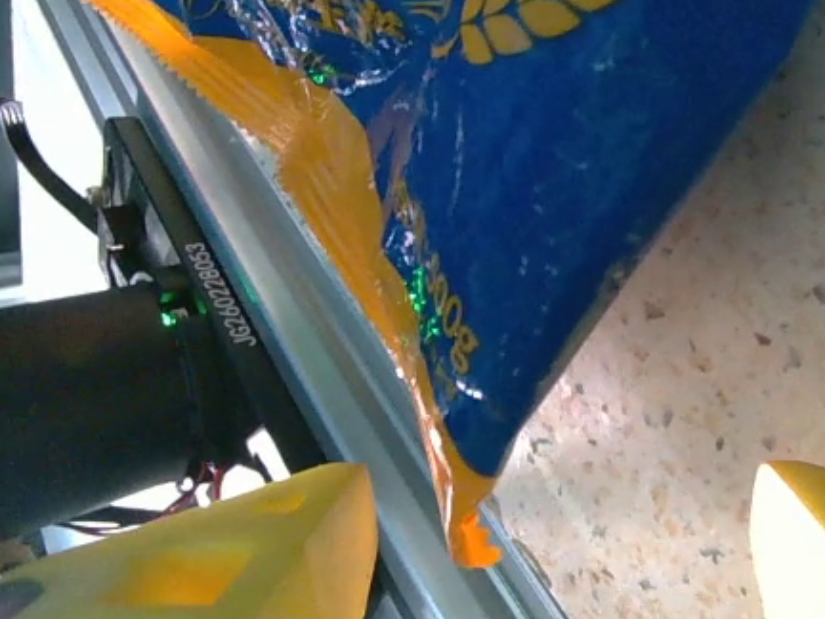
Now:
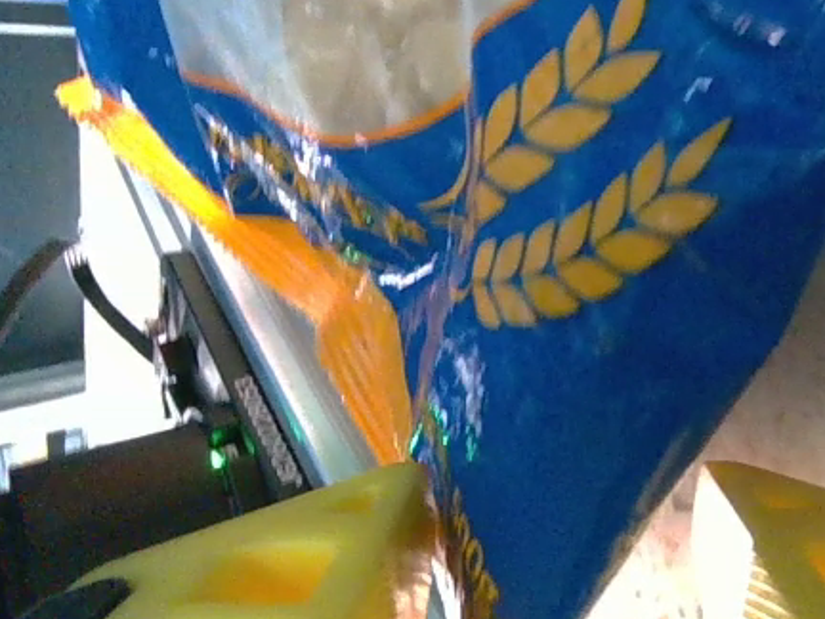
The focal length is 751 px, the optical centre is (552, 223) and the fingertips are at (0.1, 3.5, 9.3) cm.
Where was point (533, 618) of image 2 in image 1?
[509, 361]
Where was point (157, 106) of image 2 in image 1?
out of view
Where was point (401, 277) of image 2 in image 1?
[373, 79]
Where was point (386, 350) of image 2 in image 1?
[353, 168]
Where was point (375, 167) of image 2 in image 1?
out of view
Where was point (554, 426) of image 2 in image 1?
[546, 157]
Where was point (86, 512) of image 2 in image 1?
[30, 362]
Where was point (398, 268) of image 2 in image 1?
[369, 72]
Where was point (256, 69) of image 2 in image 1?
out of view
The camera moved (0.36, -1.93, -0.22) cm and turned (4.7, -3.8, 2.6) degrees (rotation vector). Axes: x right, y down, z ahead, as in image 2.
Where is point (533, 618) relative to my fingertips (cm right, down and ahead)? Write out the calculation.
Same point in image 1: (509, 361)
Lens distortion: small
Corrected for the turn = (509, 361) rotated by (-4.7, 3.8, -2.6) degrees = (566, 426)
Disparity in y = 426 − 618 = -192 px
Pixels from centre = 426 − 223 = 203 px
Depth = (focal length × move down − pixels from centre × move ahead) ÷ disparity = (751 × (-1.93) − 203 × (-0.22)) ÷ (-192) = (-1449.43 − (-44.66)) ÷ (-192) = -1404.77 ÷ (-192) = 7.3 cm
Right of the camera = (x − centre x) × depth ÷ focal length = (533 − 552) × 7.3 ÷ 751 = -0.2 cm
Down from the camera = (y − centre y) × depth ÷ focal length = (618 − 223) × 7.3 ÷ 751 = 3.8 cm
Offset = (right, down, depth) − fingertips = (-0.2, 3.8, 7.3) − (0.1, 3.5, 9.3) = (-0.3, 0.3, -2.0) cm
Between the fingers? yes
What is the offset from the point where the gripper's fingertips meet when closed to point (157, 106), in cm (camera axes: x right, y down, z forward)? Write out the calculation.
Same point in image 1: out of view, so can't triangulate
Depth by eye ≈ 15.3 cm
Right of the camera = (x − centre x) × depth ÷ focal length = (157 − 552) × 15.3 ÷ 751 = -8.0 cm
Down from the camera = (y − centre y) × depth ÷ focal length = (106 − 223) × 15.3 ÷ 751 = -2.4 cm
Offset = (right, down, depth) − fingertips = (-8.0, -2.4, 15.3) − (0.1, 3.5, 9.3) = (-8.1, -5.9, 6.0) cm
Between the fingers? no
